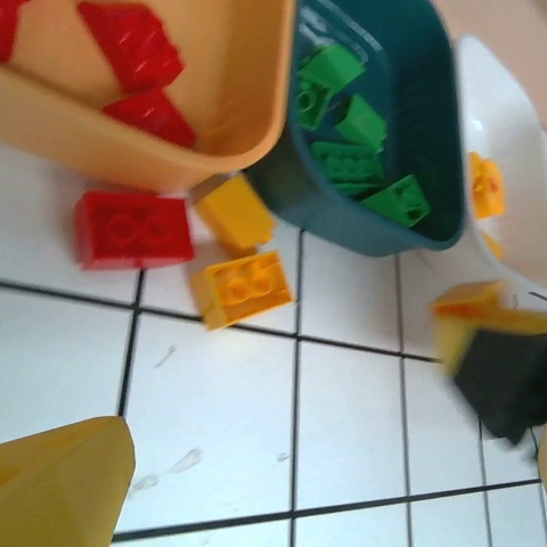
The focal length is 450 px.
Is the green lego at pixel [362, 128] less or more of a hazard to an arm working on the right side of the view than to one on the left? more
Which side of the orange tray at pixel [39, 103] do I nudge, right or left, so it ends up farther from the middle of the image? right
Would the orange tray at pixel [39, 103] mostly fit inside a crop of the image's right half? no
